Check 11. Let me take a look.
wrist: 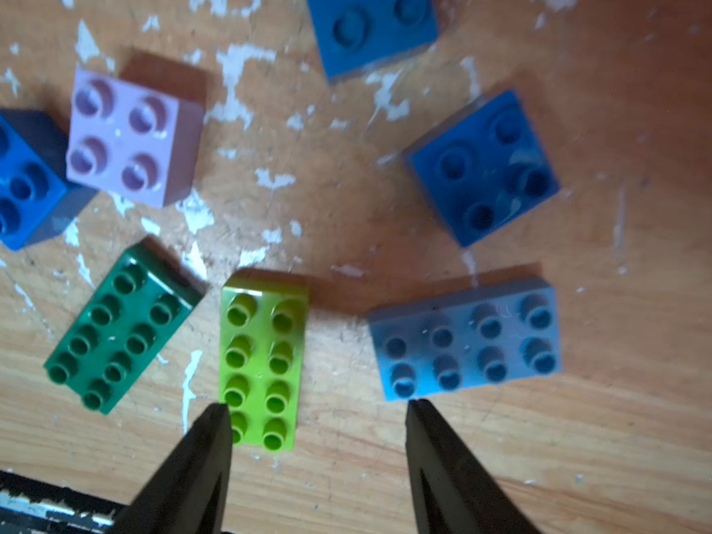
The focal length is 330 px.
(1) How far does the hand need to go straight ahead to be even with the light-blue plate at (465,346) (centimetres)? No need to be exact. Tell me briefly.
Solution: Roughly 3 centimeters ahead of the tips.
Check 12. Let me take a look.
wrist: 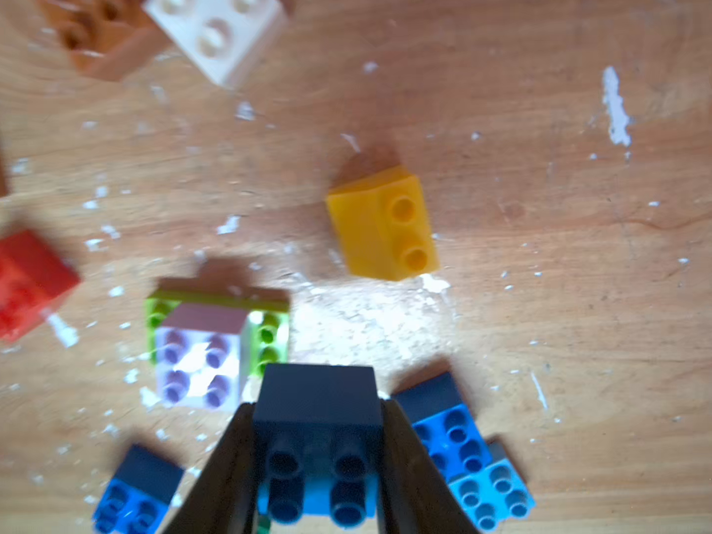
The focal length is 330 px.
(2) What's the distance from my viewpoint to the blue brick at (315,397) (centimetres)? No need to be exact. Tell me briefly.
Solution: Somewhere near 8 centimeters.
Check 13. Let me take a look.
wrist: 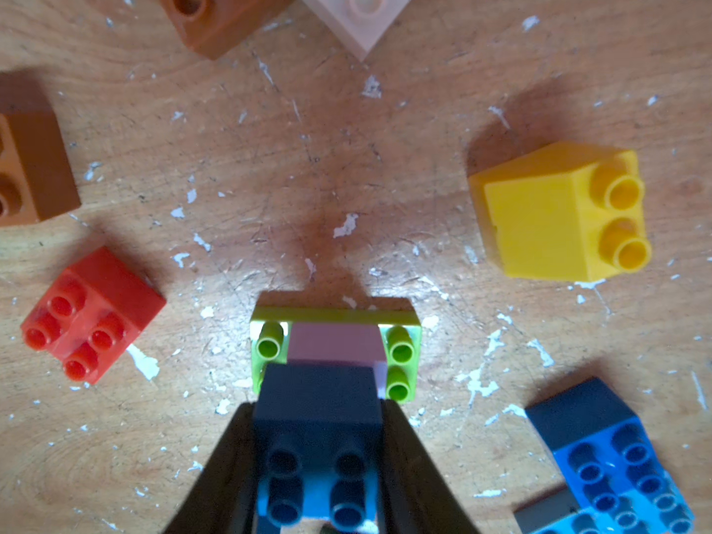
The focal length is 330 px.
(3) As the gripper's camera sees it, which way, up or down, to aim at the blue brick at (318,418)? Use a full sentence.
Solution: It has to go up to point at the blue brick at (318,418).
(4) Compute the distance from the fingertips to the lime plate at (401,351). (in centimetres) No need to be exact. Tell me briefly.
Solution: Looks like 4 centimeters.
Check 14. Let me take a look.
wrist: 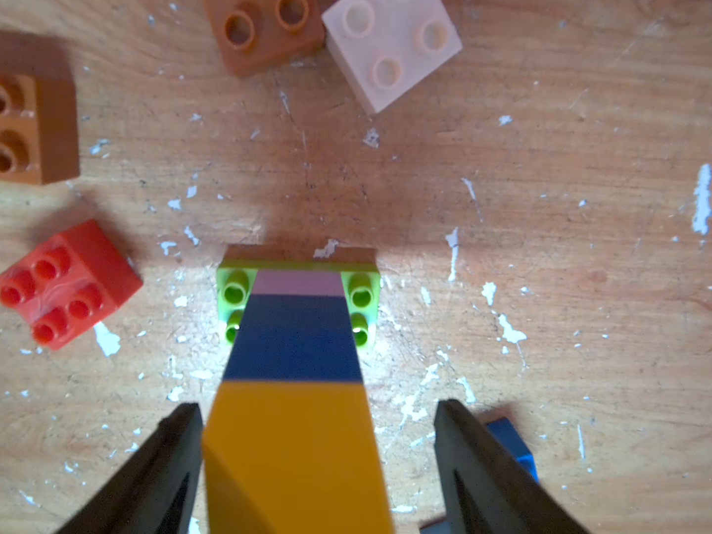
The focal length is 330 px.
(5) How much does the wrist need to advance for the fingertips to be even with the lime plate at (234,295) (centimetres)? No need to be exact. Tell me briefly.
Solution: It's 4 centimeters.
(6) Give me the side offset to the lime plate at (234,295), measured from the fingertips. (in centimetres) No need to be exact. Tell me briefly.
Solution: For the lime plate at (234,295): 3 centimeters to the left.
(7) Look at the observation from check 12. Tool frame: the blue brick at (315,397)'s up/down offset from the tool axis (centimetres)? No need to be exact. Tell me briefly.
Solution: Roughly 2 centimeters up.
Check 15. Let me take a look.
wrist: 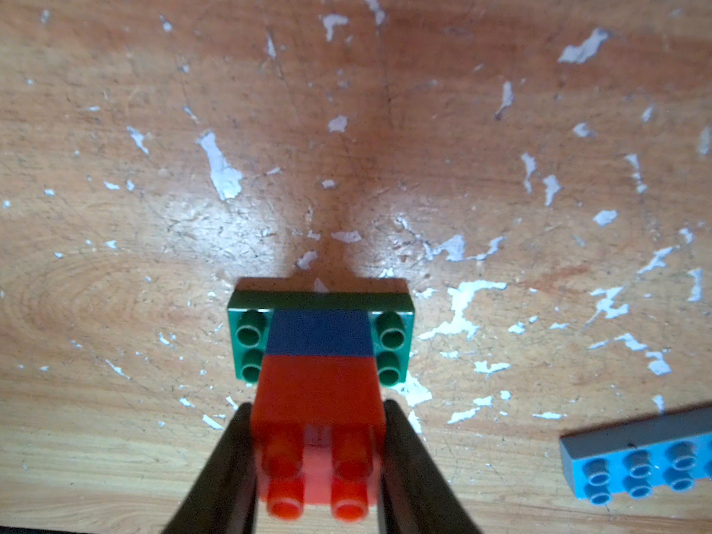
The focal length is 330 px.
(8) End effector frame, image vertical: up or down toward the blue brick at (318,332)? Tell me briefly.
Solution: Should be up.
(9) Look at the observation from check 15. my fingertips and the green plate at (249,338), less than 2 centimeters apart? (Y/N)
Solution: N.
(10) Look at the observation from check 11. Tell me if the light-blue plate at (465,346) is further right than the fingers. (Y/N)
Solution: Y.
